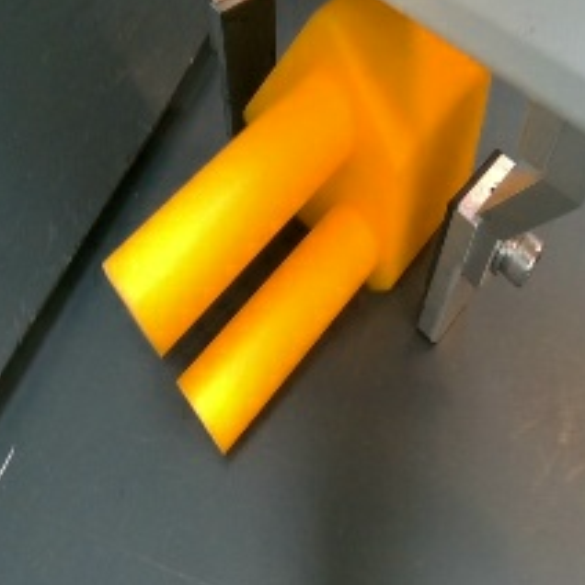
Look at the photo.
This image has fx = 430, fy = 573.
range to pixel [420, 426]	5 inches
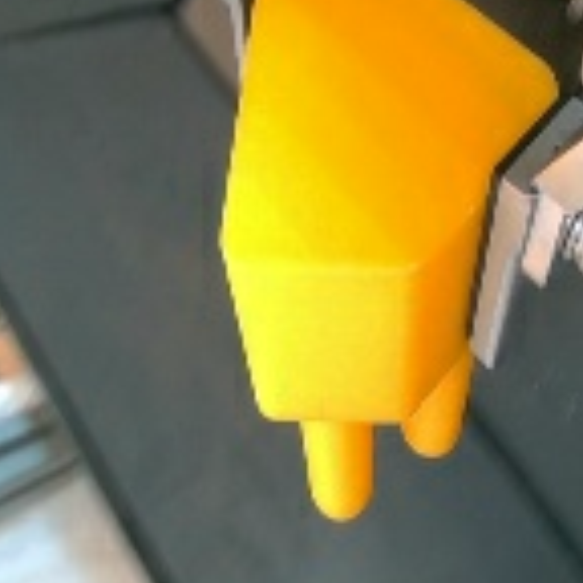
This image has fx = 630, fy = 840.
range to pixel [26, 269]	19 inches
